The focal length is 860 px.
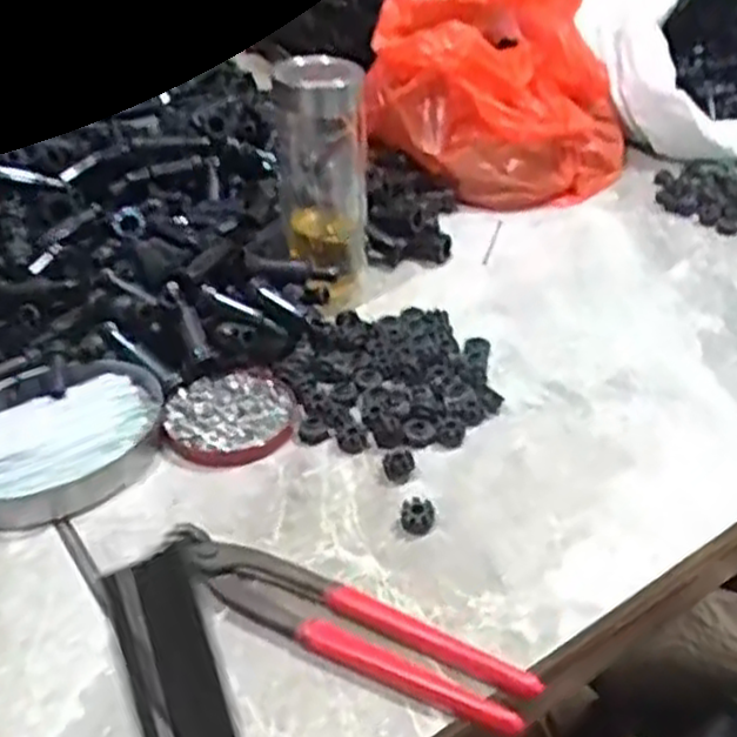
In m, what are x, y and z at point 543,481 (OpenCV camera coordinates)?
(0.105, 0.068, 0.514)

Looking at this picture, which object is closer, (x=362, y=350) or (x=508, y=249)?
(x=362, y=350)

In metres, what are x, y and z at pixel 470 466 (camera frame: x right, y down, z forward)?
(0.062, 0.059, 0.518)

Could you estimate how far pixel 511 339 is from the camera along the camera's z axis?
630mm

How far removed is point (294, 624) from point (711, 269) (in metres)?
0.475

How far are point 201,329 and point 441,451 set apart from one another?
0.588 ft

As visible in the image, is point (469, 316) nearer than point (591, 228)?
Yes

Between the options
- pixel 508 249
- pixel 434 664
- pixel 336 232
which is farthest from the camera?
pixel 508 249

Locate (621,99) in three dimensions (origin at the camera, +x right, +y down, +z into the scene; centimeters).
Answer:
(25.7, -27.4, 87.2)

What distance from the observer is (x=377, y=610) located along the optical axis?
0.421m

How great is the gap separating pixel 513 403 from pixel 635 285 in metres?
0.198

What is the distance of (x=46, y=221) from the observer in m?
0.663

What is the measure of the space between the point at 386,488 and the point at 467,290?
0.770 ft

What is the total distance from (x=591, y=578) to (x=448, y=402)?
14.7 centimetres

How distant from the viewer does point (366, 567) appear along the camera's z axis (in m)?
0.463

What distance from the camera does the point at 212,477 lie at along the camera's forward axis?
1.683 feet

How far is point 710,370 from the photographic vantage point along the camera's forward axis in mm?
595

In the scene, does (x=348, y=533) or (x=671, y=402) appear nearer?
(x=348, y=533)

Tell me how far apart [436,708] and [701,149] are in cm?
65.7

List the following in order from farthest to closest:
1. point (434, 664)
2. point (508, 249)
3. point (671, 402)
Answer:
point (508, 249), point (671, 402), point (434, 664)

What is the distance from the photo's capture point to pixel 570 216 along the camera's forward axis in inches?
31.06

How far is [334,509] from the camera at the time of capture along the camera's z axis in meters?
0.494

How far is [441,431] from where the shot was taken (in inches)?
21.00
